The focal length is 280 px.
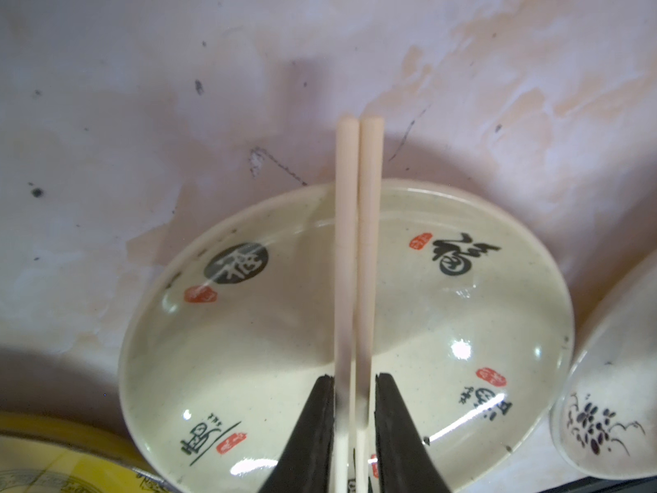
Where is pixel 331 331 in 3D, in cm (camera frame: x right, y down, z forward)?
(0.2, 2.9, 10.3)

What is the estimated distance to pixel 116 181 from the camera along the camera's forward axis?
0.080m

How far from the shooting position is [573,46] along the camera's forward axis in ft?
0.224

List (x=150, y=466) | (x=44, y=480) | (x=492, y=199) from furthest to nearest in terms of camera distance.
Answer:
(x=44, y=480) → (x=150, y=466) → (x=492, y=199)

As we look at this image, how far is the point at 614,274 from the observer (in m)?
0.103

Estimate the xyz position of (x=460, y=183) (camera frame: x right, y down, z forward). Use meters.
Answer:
(0.042, -0.019, 0.084)

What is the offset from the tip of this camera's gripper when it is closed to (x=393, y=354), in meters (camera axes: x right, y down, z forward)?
(0.018, -0.007, 0.013)

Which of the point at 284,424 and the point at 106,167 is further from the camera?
the point at 284,424

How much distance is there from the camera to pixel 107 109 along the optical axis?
0.073 meters

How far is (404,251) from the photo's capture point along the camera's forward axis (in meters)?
0.088

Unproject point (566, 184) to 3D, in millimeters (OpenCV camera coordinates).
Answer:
(80, -19, 85)

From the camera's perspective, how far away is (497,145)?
3.12 inches

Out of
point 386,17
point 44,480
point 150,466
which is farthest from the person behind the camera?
point 44,480

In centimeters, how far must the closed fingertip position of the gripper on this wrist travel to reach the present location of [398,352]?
2.5

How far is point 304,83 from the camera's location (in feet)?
0.233

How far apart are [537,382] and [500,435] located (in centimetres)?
3.1

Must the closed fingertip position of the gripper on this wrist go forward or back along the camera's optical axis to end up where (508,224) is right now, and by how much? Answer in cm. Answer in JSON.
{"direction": "back", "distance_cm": 2.4}

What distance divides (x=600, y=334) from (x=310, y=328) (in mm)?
103

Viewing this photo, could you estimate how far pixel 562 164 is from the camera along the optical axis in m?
0.083

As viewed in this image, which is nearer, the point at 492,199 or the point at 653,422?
the point at 492,199

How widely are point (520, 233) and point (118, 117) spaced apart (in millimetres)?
111

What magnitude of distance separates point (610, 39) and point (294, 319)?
0.123m

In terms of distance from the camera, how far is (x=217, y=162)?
0.079 metres

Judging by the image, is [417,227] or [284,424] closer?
[417,227]

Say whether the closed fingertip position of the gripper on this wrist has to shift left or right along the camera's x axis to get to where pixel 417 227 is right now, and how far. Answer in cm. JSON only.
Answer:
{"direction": "right", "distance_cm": 1.8}

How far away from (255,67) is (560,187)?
0.330 ft
